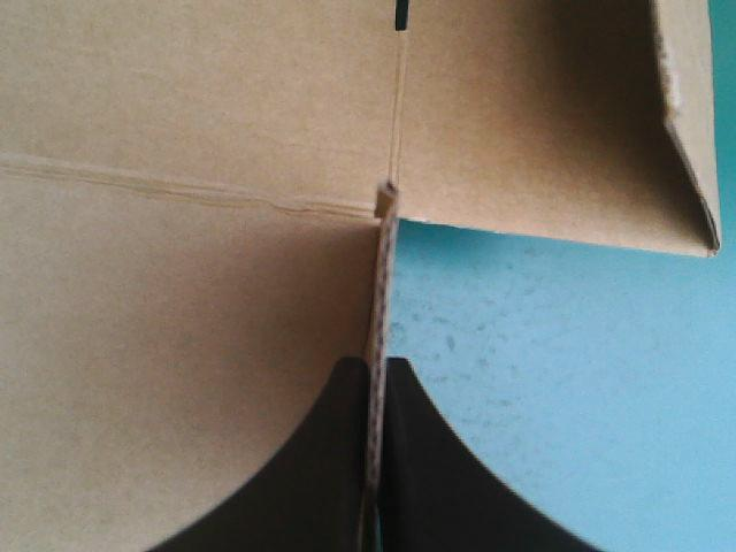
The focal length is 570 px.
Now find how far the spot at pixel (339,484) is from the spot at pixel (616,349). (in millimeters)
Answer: 213
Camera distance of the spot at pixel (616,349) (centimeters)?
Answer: 25.2
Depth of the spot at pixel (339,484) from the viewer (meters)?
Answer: 0.074
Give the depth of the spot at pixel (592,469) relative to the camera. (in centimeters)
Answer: 24.3
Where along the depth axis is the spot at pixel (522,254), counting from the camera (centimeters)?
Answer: 24.1
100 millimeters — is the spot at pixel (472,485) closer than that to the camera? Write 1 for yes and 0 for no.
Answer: 1
